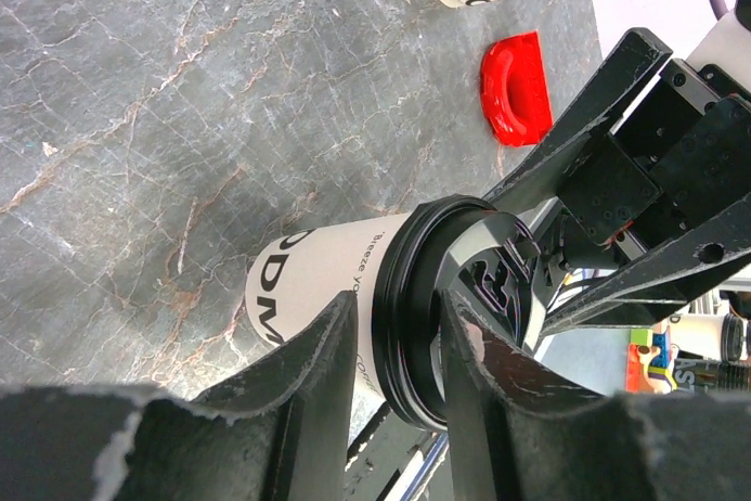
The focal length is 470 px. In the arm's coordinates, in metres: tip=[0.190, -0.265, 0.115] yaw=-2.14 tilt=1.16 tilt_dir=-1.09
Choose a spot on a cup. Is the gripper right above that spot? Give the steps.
Cup: pixel (397, 257)
Going straight down, the gripper lands at: (396, 300)
Error right in the image ≈ 0.001 m
Error up in the image ≈ 0.013 m
Image right, in the arm's axes = (cos(yaw), sin(yaw)) = (cos(-2.14), sin(-2.14)) = (-0.539, -0.842)
Image up, in the arm's axes = (-sin(yaw), cos(yaw)) = (0.842, -0.539)
Move = error right * image right + error up * image up = 0.001 * (-0.539, -0.842) + 0.013 * (0.842, -0.539) = (0.010, -0.008) m
Goal = tip + move = (0.190, -0.265) + (0.010, -0.008) = (0.200, -0.273) m
Length of the move = sqrt(0.010^2 + (-0.008)^2) = 0.013 m
Lined up (within 0.02 m)? 0.013 < 0.02, so yes
